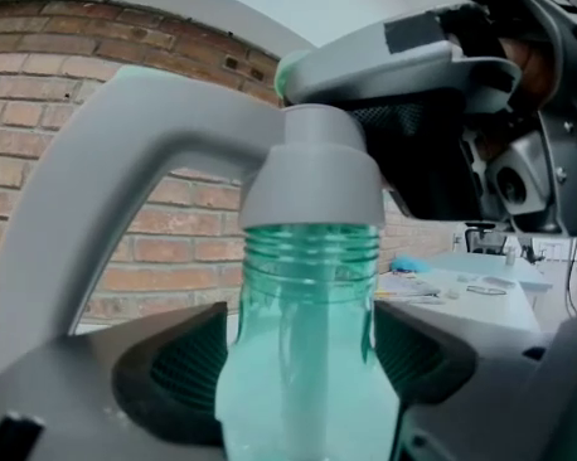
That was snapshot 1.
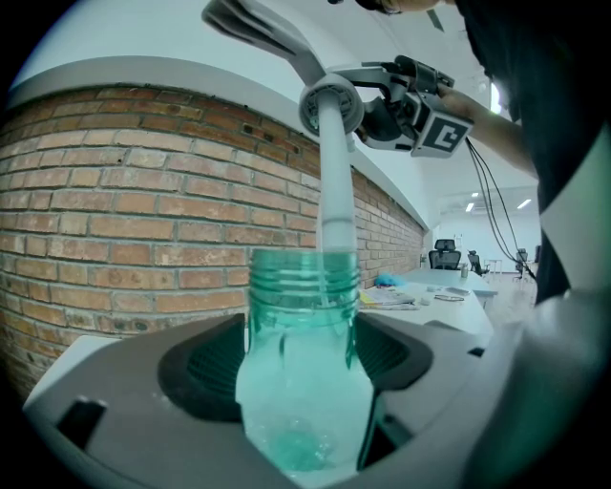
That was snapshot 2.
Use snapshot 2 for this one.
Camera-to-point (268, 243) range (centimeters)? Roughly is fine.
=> about 44 cm
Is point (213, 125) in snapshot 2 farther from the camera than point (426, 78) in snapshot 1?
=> yes
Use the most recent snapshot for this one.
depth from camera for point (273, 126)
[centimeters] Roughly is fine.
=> about 44 cm
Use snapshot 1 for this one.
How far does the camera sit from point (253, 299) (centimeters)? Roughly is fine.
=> about 6 cm
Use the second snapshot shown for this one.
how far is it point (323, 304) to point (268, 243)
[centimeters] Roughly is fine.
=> about 39 cm
